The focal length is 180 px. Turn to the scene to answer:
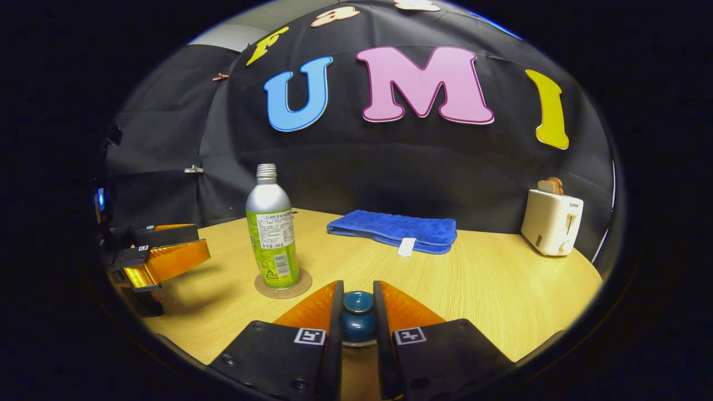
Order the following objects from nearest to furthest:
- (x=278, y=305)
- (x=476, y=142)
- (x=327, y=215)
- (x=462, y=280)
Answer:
(x=278, y=305) < (x=462, y=280) < (x=476, y=142) < (x=327, y=215)

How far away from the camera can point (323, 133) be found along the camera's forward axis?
1.763ft

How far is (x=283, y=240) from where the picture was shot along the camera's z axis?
20.2 cm

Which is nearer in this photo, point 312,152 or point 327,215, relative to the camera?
point 312,152

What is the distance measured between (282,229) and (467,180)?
1.498 ft

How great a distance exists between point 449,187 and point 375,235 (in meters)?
0.25

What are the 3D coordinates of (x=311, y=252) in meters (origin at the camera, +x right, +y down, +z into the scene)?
(-0.104, 0.118, 0.372)

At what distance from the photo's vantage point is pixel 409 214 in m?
0.54

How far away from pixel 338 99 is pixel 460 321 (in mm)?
613

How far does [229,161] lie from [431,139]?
1.00m

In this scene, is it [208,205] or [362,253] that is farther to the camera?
[208,205]

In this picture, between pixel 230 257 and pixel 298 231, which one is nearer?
pixel 230 257

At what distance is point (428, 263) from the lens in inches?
12.34

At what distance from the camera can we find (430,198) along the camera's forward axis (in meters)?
0.49

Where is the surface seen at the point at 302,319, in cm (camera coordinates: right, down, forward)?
(-3.2, 7.4, 7.8)

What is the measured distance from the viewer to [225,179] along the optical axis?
30.91 inches

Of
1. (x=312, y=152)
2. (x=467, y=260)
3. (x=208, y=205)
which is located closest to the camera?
(x=467, y=260)

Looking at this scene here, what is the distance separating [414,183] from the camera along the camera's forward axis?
0.49 m

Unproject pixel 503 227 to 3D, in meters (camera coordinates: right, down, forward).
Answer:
(0.442, 0.077, 0.407)

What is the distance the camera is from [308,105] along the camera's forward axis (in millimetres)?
506

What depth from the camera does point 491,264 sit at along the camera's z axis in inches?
10.38

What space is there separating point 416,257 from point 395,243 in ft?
0.24

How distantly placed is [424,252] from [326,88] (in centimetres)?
61.5
